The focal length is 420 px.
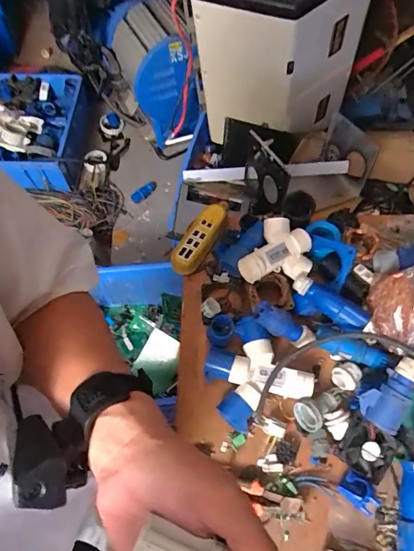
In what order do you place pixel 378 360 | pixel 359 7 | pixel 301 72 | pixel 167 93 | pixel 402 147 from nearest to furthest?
pixel 378 360
pixel 359 7
pixel 301 72
pixel 402 147
pixel 167 93

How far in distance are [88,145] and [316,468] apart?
1808 mm

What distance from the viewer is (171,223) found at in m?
1.295

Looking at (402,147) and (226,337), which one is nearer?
(226,337)

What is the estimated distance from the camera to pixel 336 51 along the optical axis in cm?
115.4

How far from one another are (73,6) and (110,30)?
152 millimetres

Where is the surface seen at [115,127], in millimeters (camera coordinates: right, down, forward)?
(-426, -687, 1935)

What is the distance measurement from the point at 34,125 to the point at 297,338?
1432 mm

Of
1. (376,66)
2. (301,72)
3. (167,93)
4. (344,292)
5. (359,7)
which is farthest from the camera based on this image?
(167,93)

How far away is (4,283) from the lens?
0.317m

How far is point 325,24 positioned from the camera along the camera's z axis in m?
1.004

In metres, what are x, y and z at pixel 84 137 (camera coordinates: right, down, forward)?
(-0.598, -0.675, 2.035)

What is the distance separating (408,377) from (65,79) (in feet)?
6.061

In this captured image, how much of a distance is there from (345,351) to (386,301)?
114mm

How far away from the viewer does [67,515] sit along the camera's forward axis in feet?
1.309

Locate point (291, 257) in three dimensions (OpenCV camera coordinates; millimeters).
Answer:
(160, -35, 790)

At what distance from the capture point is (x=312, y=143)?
52.07 inches

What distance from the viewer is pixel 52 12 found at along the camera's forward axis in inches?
62.72

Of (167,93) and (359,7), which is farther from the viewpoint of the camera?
(167,93)

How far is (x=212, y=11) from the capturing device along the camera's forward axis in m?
1.020

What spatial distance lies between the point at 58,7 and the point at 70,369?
5.560 ft

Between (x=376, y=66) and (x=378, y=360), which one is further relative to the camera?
(x=376, y=66)

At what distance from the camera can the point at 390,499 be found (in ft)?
2.219
